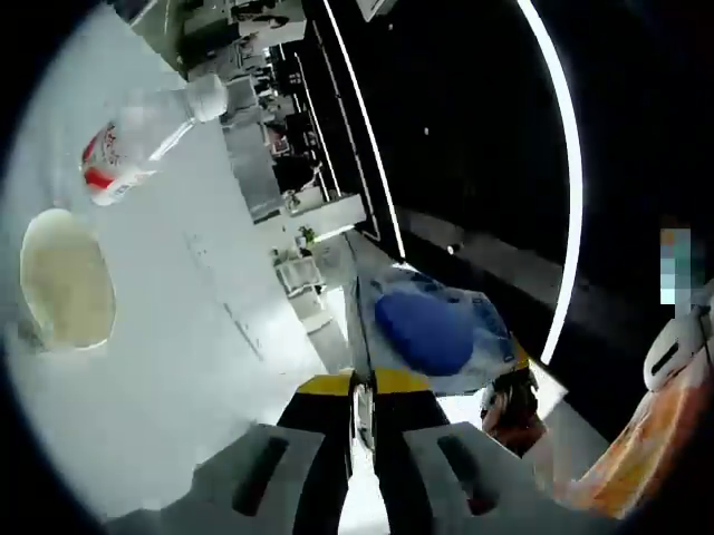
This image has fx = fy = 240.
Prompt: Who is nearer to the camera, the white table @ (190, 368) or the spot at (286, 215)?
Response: The white table @ (190, 368)

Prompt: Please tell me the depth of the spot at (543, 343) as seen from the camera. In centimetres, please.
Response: Around 219.3 cm

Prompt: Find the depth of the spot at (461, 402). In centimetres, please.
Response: Around 203.0 cm

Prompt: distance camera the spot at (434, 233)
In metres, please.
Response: Around 3.712 m

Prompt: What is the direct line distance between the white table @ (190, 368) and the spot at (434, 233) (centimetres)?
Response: Around 381.6 cm

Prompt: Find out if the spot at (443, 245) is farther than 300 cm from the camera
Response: Yep

